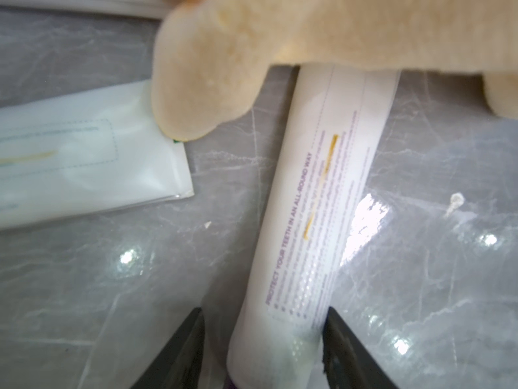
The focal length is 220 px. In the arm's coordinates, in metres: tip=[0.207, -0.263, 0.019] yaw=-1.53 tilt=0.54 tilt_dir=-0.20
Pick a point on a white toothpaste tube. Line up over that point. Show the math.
White toothpaste tube: at (315, 205)
Going straight down, the gripper lands at: (265, 318)
Gap right in the picture ≈ 0.018 m
Gap up in the picture ≈ 0.046 m
Picture right, in the arm's axes = (cos(yaw), sin(yaw)) = (cos(-1.53), sin(-1.53)) = (0.041, -0.999)
Picture up, in the arm's axes = (-sin(yaw), cos(yaw)) = (0.999, 0.041)
Move = gap right × picture right + gap up × picture up = 0.018 × (0.041, -0.999) + 0.046 × (0.999, 0.041) = (0.047, -0.016) m
Target = tip + move = (0.207, -0.263) + (0.047, -0.016) = (0.254, -0.279) m
Length of the move = √(0.047² + (-0.016)²) = 0.050 m
Lined up to begin with (within 0.02 m)? 0.050 ≥ 0.02, so no
